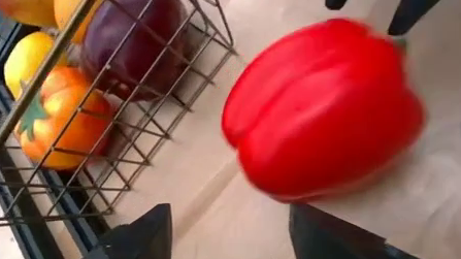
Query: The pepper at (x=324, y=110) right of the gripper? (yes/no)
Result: yes
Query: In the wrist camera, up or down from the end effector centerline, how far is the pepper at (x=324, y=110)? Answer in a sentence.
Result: In the tool frame, the up-or-down offset from the tool line to the pepper at (x=324, y=110) is 1.2 inches up.
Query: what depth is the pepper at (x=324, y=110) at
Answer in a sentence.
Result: The camera is separated from the pepper at (x=324, y=110) by 5.0 inches.
